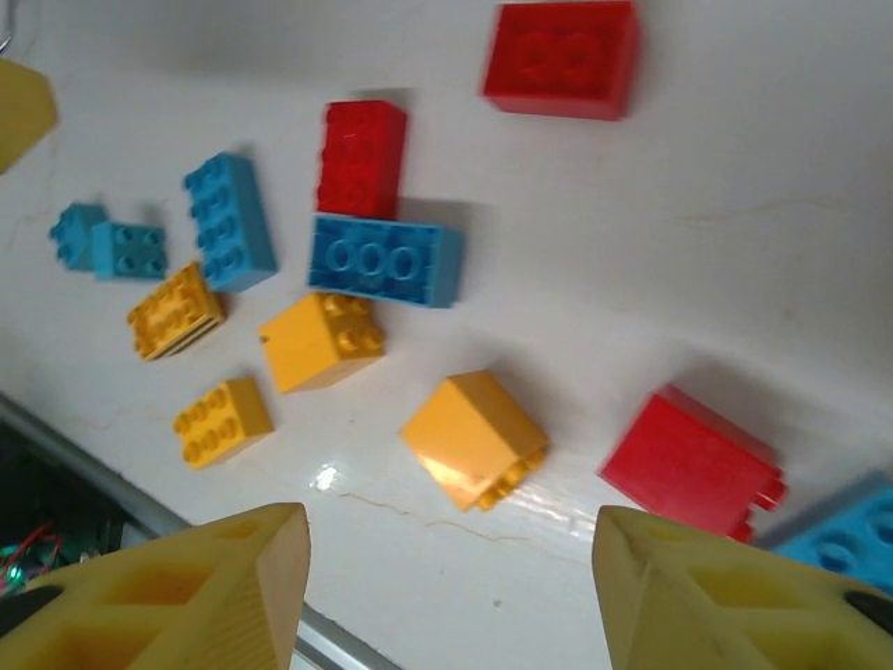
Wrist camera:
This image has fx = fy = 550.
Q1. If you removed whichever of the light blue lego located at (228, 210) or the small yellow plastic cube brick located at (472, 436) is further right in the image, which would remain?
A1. the light blue lego

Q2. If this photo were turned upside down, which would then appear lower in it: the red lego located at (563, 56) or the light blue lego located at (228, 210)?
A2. the red lego

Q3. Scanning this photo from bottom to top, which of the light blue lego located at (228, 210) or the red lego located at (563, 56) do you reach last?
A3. the red lego

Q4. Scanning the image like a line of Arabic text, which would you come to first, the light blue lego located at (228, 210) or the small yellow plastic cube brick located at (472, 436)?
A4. the small yellow plastic cube brick

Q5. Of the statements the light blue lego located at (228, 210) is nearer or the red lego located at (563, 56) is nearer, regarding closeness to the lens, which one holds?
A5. the red lego is nearer

